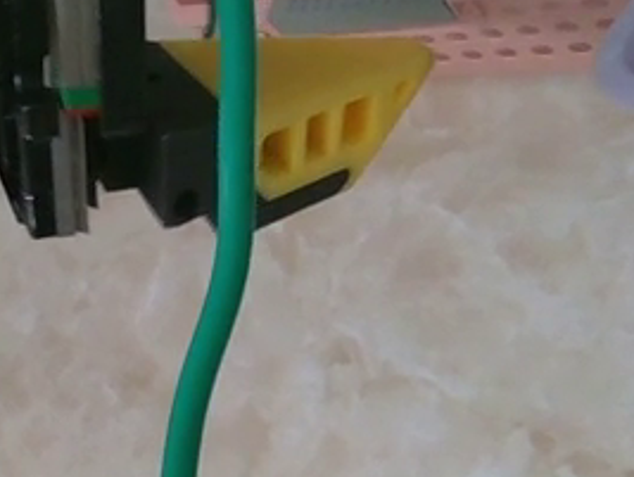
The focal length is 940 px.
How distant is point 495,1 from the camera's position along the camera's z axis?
0.351m

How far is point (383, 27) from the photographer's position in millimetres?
378

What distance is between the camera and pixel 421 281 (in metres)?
0.410

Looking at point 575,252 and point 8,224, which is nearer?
point 575,252

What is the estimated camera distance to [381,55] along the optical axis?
0.217 metres

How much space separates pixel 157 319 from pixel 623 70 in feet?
0.853

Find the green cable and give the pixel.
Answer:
[191,409]

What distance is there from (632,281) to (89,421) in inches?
10.60

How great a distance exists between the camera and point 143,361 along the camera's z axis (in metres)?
0.473

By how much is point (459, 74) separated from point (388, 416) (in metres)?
0.155

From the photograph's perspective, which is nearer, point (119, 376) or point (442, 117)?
point (442, 117)

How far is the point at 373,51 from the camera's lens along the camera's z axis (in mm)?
220

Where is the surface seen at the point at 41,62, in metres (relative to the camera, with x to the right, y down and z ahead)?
(-0.047, -0.030, 0.159)

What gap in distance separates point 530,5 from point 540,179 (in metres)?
0.073

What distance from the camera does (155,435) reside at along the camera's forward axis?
17.67 inches

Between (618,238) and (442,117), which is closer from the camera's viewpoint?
(618,238)

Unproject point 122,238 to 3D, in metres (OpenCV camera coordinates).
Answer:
(-0.109, 0.000, 0.516)

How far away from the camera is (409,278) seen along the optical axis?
1.358 feet
